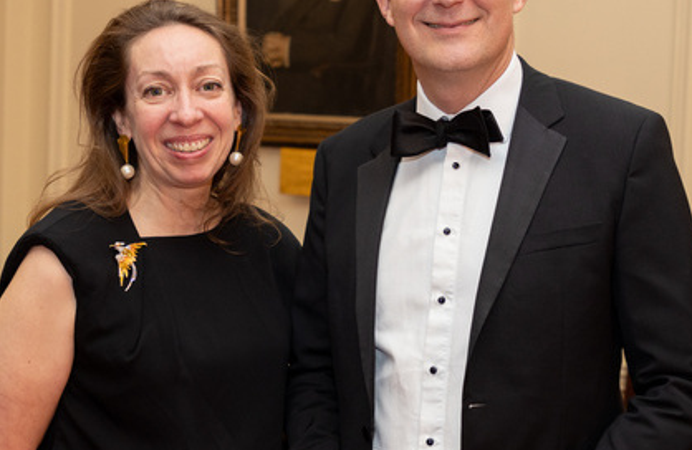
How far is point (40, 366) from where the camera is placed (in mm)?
2225

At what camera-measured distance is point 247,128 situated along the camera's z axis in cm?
245

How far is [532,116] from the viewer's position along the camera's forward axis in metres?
2.10

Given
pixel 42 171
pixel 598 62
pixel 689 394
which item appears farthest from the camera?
pixel 42 171

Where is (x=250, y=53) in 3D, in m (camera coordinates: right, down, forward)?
(-0.16, -0.30, 2.40)

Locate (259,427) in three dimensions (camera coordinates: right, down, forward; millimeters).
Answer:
(-143, 333, 2296)

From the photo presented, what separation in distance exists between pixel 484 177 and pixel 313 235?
348mm

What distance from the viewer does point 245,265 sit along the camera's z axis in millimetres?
2394

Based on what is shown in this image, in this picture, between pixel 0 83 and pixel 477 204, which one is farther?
pixel 0 83

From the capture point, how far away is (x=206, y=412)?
2.26m

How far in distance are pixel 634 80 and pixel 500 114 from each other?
228 cm

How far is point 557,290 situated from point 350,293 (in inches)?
13.1

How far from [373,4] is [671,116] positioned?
1.17 meters

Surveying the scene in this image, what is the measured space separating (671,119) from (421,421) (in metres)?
2.43

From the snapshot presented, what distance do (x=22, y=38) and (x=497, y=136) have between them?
14.4 feet

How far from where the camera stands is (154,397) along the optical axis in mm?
2238

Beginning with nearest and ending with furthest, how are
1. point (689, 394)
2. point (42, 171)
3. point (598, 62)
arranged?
point (689, 394) < point (598, 62) < point (42, 171)

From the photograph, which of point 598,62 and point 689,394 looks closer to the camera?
point 689,394

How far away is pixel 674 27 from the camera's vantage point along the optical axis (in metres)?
4.21

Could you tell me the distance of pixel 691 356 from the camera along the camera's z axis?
1.96 m

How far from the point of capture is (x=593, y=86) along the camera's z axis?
4.37m

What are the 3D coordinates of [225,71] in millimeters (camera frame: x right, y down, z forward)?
(-201, -257, 2341)
